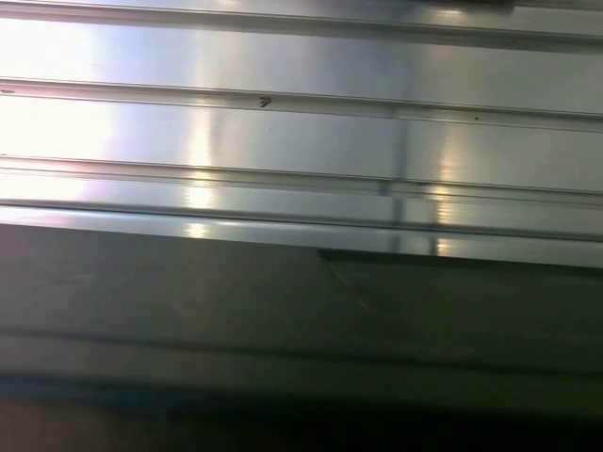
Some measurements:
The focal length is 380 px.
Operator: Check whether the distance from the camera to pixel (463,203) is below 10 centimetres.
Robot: no
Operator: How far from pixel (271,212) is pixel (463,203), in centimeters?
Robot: 10.6 centimetres
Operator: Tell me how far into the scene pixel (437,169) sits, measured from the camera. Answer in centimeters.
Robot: 20.3 centimetres
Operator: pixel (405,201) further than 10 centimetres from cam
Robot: yes
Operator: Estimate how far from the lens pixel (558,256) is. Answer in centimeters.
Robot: 20.7 centimetres
